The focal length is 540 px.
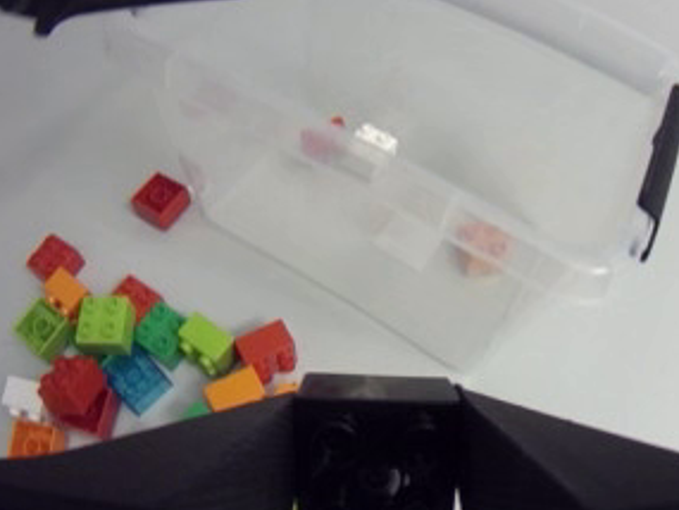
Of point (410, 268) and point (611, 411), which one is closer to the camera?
point (410, 268)

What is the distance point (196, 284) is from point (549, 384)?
24.8cm

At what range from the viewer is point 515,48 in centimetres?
31.0

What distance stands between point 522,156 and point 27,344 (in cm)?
37.5

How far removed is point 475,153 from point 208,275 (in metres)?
0.211

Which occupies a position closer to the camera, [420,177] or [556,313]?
[420,177]

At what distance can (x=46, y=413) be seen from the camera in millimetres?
289

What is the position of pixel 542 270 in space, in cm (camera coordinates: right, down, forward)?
(7.0, 0.5, 18.0)

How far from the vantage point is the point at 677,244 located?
0.397 metres

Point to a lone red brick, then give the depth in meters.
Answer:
(160,198), 0.386 meters

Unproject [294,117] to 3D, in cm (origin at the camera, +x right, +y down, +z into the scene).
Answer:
(-1.8, -5.3, 20.7)

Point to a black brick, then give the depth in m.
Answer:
(370,489), 0.095 m

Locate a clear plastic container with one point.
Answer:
(432, 36)

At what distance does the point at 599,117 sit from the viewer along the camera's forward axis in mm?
304

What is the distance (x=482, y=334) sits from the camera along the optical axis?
0.275 meters

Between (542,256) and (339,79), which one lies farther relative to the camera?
(339,79)

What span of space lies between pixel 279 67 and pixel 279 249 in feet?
0.471

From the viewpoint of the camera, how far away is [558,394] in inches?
12.88

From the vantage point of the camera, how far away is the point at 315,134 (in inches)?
8.07

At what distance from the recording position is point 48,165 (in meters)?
0.427
